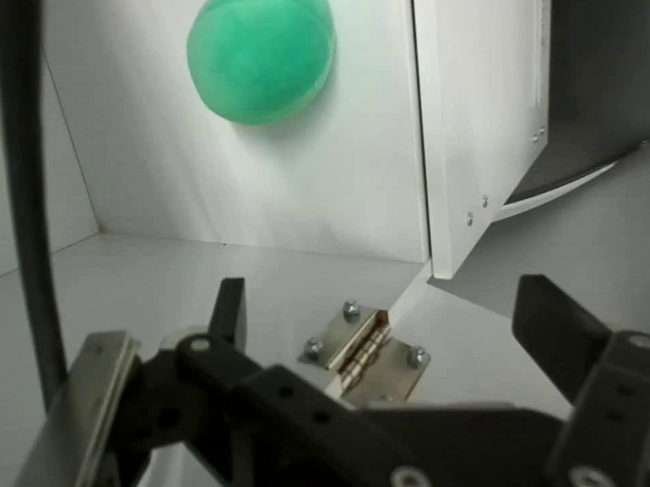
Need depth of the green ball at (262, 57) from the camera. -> The green ball at (262, 57) sits 19.7 centimeters from the camera.
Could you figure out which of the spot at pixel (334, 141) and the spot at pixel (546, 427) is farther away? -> Out of the spot at pixel (334, 141) and the spot at pixel (546, 427), the one further from the camera is the spot at pixel (334, 141).
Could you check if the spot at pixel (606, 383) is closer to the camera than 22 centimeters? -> yes
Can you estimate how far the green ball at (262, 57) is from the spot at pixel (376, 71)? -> A string stretched from the spot at pixel (376, 71) to the green ball at (262, 57) would measure 5.7 centimeters.
